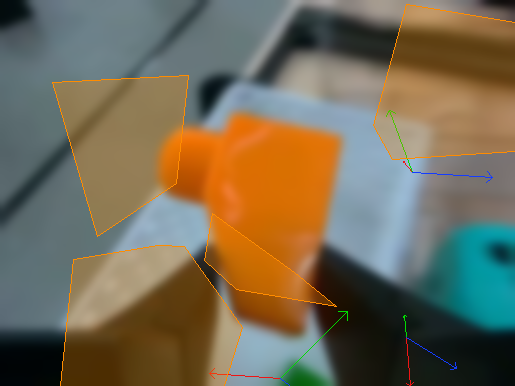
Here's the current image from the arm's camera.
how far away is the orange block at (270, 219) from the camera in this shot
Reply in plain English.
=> Somewhere near 100 millimetres.
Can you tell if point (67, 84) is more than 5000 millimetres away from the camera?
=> Nope
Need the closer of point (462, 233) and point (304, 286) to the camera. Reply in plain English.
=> Point (304, 286) is closer.
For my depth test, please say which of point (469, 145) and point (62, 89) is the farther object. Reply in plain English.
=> Point (62, 89), I'd say.
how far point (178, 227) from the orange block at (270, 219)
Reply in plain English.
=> Approximately 163 millimetres.
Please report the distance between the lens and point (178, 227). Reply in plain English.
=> Its depth is about 249 millimetres.
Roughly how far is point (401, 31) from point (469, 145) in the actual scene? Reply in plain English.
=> Around 197 millimetres, point to point.
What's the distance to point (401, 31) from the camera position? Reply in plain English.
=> It's 483 millimetres away.
